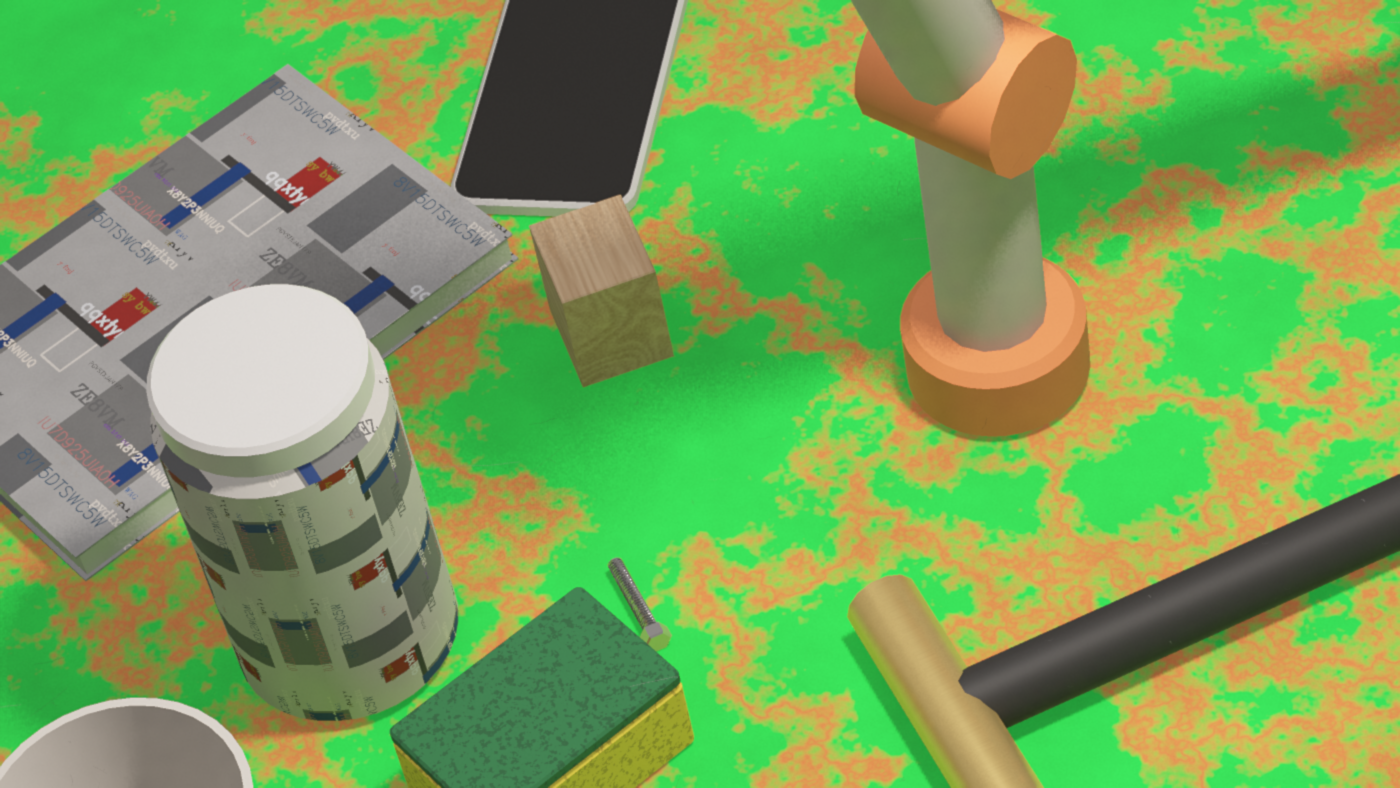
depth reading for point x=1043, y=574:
1.31 m
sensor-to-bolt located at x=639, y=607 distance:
1.31 m
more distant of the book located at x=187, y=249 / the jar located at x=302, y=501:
the book
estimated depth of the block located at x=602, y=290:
1.36 m
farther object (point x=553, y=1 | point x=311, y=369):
point x=553, y=1
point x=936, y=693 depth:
1.25 m
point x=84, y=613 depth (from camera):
1.36 m
